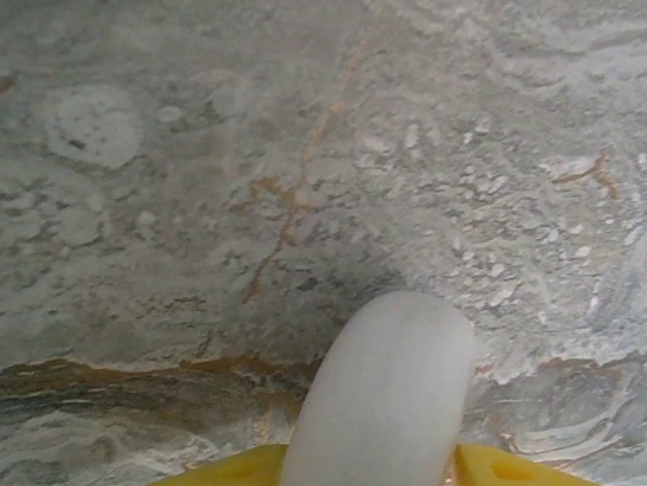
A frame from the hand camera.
the spot at <496, 206> depth:
100 mm
the white round plastic disc at <381, 436> distance from viewpoint:
66 mm
point-to-point distance the white round plastic disc at <381, 436>–the spot at <558, 445>:
117 mm
the spot at <322, 303> → the spot at <531, 221> length:
46 mm
dist the spot at <496, 206> to the spot at <336, 95>:
40 mm
viewer distance to the spot at <531, 221>:
106 mm
